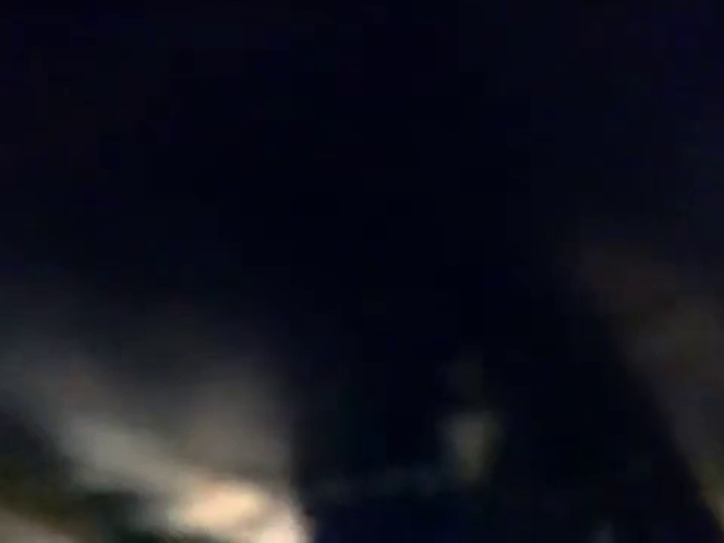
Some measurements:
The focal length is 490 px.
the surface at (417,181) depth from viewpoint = 2.7 cm
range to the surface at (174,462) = 3.5 cm
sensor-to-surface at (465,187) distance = 2.7 cm
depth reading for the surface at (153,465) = 3.5 cm
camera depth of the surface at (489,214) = 2.8 cm
